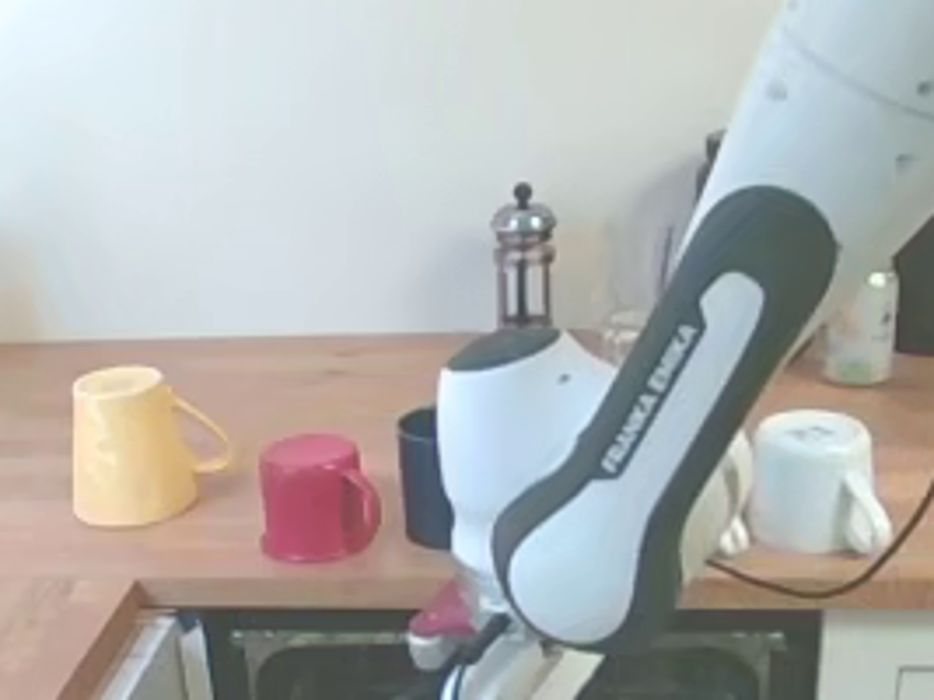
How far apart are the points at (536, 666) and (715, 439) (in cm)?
26.1
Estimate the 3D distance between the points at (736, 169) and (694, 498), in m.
0.151
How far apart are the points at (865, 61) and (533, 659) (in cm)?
40.7
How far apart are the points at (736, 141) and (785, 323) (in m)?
0.087
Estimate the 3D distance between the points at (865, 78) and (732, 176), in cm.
6.9
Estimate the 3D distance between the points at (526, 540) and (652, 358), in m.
0.117
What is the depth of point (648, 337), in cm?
63.8
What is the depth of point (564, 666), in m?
0.895
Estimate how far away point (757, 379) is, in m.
0.622
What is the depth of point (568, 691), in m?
0.905
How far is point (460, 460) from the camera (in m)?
0.800
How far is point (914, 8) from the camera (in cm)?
55.5
